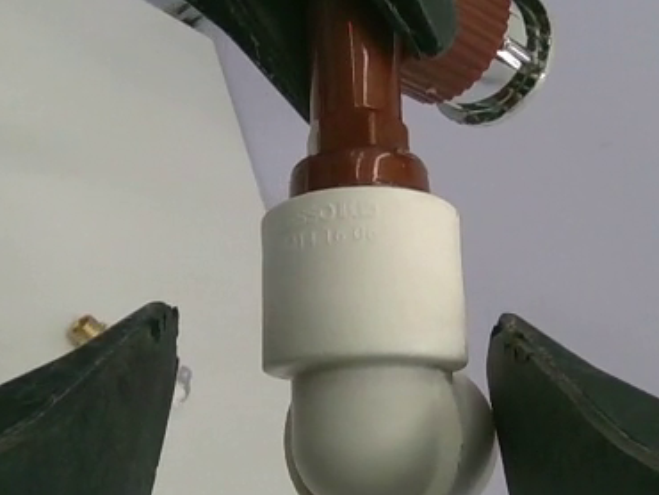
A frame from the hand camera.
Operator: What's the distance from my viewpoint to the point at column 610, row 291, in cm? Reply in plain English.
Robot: From where the picture was taken, the point at column 610, row 291 is about 65.0 cm away.
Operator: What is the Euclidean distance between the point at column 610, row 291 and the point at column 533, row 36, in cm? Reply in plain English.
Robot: From the point at column 610, row 291 to the point at column 533, row 36 it is 53.4 cm.
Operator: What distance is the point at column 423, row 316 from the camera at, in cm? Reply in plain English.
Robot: The point at column 423, row 316 sits 11.4 cm from the camera.
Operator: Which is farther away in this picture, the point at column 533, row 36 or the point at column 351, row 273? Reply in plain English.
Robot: Of the pair the point at column 533, row 36 and the point at column 351, row 273, the one farther out is the point at column 533, row 36.
